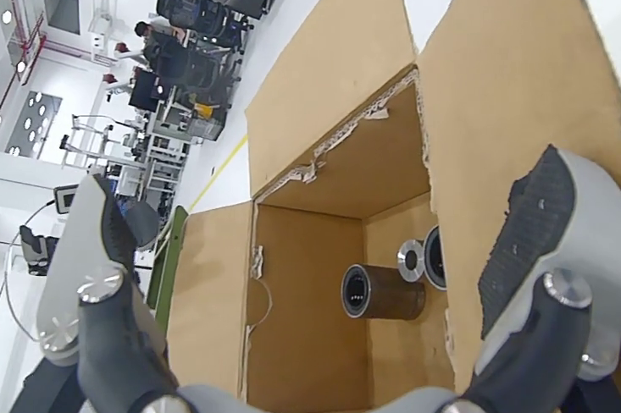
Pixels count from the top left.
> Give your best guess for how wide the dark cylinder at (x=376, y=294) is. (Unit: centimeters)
about 5.3 centimeters
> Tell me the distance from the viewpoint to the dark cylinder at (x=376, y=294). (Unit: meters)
about 0.401 meters
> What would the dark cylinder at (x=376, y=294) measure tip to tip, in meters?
about 0.086 meters
